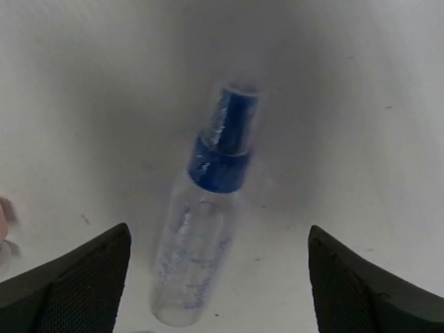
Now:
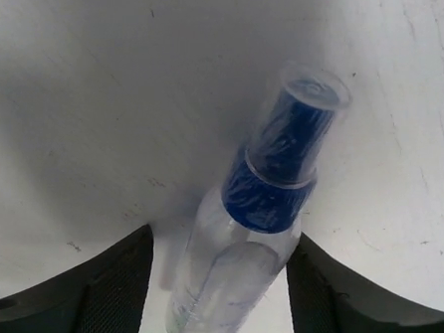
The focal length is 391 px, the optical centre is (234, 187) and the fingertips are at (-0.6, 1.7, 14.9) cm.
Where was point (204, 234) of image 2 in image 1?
[175, 203]
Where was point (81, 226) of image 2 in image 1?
[91, 200]
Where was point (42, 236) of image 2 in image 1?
[63, 206]
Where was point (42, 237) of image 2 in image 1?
[63, 207]
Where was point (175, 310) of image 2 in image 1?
[156, 288]
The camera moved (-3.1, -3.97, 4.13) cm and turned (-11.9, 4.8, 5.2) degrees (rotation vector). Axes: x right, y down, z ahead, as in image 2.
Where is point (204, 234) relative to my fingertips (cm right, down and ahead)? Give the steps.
Match in image 1: (175, 203)
Lens distortion: small
With the camera's turn undone = (175, 203) rotated by (11.9, -4.8, -5.2) degrees = (138, 128)
Shift in y = 128 - 234 = -106 px
Pixels from centre = 128 - 187 = -59 px
Depth = (focal length · move down - pixels from centre · move ahead) / shift = (391 · (-3.97) - (-59) · 4.13) / (-106) = (-1552.27 - (-243.67)) / (-106) = -1308.6 / (-106) = 12.3 cm
Right of the camera = (x - centre x) · depth / focal length = (204 - 234) · 12.3 / 391 = -0.9 cm
Down from the camera = (y - centre y) · depth / focal length = (234 - 187) · 12.3 / 391 = 1.5 cm
From the fingertips = (right, down, depth) - fingertips = (-0.9, 1.5, 12.3) - (-0.6, 1.7, 14.9) = (-0.3, -0.2, -2.6) cm
Between the fingers? no
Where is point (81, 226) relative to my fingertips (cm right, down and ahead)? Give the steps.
Match in image 1: (91, 200)
Lens distortion: small
With the camera's turn undone = (91, 200) rotated by (11.9, -4.8, -5.2) degrees = (49, 132)
Shift in y = 132 - 226 = -94 px
Pixels from centre = 132 - 187 = -55 px
Depth = (focal length · move down - pixels from centre · move ahead) / shift = (391 · (-3.97) - (-55) · 4.13) / (-94) = (-1552.27 - (-227.15)) / (-94) = -1325.12 / (-94) = 14.1 cm
Right of the camera = (x - centre x) · depth / focal length = (81 - 234) · 14.1 / 391 = -5.5 cm
Down from the camera = (y - centre y) · depth / focal length = (226 - 187) · 14.1 / 391 = 1.4 cm
From the fingertips = (right, down, depth) - fingertips = (-5.5, 1.4, 14.1) - (-0.6, 1.7, 14.9) = (-4.9, -0.3, -0.8) cm
Between the fingers? maybe
